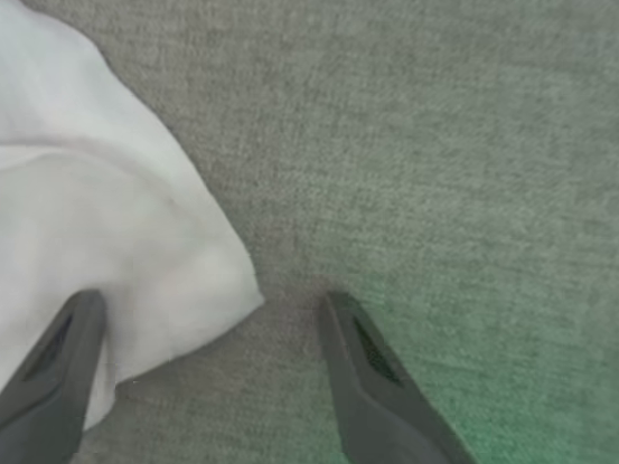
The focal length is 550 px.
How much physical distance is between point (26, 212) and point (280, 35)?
0.06 meters

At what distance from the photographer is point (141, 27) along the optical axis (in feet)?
0.33

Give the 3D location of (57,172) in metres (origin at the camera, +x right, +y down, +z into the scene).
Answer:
(-0.043, -0.010, 0.089)

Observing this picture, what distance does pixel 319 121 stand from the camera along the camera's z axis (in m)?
0.10

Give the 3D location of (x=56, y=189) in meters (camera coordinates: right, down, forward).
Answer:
(-0.043, -0.007, 0.089)

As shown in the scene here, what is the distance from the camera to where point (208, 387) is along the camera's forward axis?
9.9 centimetres

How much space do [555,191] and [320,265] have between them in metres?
0.04

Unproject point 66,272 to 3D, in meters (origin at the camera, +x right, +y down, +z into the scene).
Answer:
(-0.042, 0.007, 0.091)

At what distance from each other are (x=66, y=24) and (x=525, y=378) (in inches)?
4.10

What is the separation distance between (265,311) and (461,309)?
34 millimetres

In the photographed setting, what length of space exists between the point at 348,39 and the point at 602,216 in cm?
5.4

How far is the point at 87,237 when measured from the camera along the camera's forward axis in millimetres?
92

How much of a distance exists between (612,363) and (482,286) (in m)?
0.03

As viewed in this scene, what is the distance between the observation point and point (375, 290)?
10.2cm

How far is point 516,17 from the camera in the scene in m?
0.11

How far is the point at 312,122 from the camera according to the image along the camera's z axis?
101mm

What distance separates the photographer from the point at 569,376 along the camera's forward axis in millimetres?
105

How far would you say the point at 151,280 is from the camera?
96 millimetres
